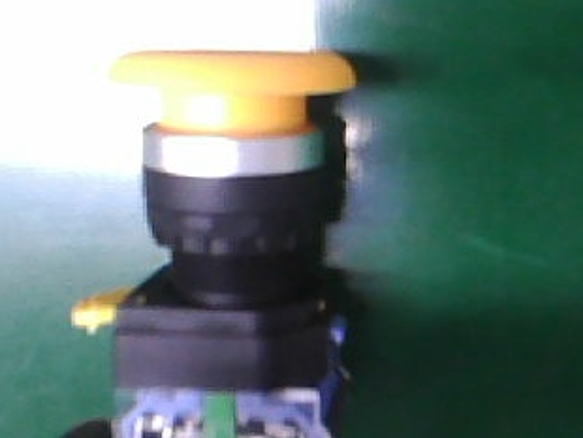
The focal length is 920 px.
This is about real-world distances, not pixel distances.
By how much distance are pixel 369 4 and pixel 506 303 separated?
0.06 metres

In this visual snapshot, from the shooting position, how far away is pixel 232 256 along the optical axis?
5.79 inches

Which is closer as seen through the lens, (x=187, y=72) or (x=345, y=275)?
(x=187, y=72)

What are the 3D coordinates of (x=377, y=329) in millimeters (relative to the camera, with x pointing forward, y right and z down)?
(172, 16, 21)

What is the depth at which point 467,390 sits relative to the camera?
0.562 feet

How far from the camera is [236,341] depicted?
14.6cm

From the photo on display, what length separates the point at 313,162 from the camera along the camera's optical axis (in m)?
0.15

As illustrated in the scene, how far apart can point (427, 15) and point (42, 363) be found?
0.10 metres

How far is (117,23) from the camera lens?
17.0 centimetres

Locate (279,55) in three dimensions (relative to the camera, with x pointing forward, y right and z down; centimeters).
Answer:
(15.2, -0.2, -2.7)

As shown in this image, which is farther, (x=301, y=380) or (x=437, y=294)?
(x=437, y=294)

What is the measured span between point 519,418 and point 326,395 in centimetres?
4.1

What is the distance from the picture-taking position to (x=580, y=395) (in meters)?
0.17

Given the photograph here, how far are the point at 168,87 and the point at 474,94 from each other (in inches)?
2.12

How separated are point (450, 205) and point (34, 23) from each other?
81mm

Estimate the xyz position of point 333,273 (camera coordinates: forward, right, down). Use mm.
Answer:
(171, 8, 10)

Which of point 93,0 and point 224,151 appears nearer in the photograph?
point 224,151

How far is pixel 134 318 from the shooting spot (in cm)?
14.8

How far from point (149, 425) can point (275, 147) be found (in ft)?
0.16

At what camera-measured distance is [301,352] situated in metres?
0.15

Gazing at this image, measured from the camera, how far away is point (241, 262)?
14.7cm
